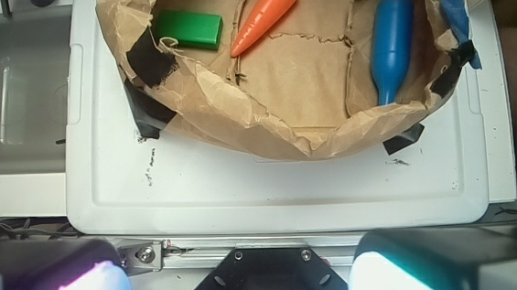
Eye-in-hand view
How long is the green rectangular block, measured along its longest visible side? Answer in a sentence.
In the real world, the longest dimension of the green rectangular block is about 6.3 centimetres.
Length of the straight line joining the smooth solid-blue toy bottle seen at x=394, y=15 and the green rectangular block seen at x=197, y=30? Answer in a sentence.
The distance from the smooth solid-blue toy bottle seen at x=394, y=15 to the green rectangular block seen at x=197, y=30 is 18.2 centimetres.
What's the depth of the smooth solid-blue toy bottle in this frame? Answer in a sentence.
The distance from the camera to the smooth solid-blue toy bottle comes out to 26.3 centimetres.
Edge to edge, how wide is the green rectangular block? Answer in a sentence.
The green rectangular block has a width of 3.3 centimetres.
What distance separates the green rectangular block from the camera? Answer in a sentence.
The distance from the camera to the green rectangular block is 28.8 centimetres.
